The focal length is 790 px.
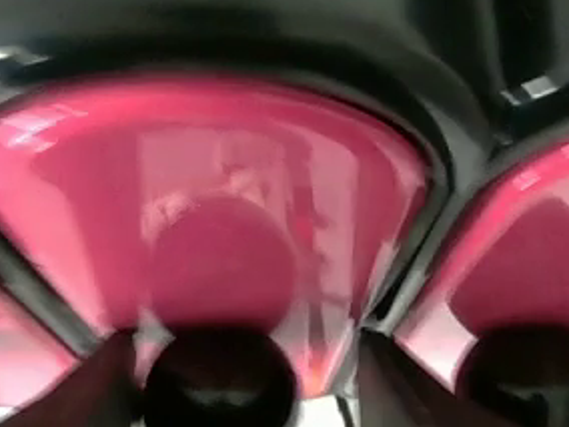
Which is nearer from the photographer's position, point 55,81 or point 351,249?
point 55,81

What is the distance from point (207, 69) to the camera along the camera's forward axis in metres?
0.068

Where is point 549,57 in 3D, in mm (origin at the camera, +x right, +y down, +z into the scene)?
(24, -14, 72)

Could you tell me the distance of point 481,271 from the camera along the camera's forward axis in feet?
0.372

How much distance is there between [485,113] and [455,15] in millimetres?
10

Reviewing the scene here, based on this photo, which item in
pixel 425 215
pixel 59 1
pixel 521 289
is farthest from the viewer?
pixel 521 289

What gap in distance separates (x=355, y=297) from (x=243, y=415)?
2.8cm

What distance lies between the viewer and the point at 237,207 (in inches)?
3.50

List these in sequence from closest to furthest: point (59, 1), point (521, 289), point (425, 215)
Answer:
point (59, 1) < point (425, 215) < point (521, 289)

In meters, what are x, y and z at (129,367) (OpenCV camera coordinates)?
(-0.026, 0.026, 0.130)

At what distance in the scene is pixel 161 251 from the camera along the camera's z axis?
0.101 m

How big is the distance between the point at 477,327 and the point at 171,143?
8.6 centimetres

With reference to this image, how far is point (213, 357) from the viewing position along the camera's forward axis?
0.424 ft

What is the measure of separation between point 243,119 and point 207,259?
36mm

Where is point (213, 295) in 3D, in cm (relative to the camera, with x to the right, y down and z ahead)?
(-1.1, 1.2, 11.8)

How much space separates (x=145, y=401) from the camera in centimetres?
13.5

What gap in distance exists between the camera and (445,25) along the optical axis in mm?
70

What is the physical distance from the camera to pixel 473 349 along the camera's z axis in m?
0.146

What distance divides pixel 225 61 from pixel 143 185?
0.87 inches

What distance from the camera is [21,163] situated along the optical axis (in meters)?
0.078

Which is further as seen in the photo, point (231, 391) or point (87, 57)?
point (231, 391)

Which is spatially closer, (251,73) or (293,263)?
(251,73)
